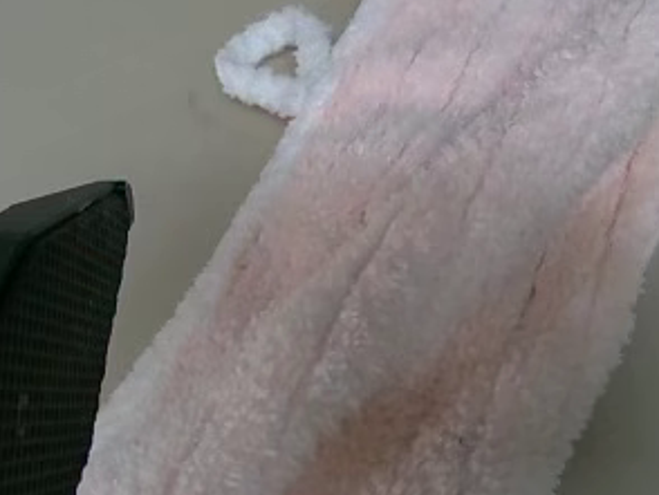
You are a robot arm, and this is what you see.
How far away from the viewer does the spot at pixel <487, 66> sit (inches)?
8 in
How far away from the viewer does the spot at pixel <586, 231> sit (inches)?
7 in
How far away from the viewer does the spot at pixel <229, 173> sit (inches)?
9 in
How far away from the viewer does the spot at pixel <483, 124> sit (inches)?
8 in
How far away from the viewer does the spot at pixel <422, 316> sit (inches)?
7 in
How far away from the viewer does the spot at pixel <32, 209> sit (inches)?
4 in
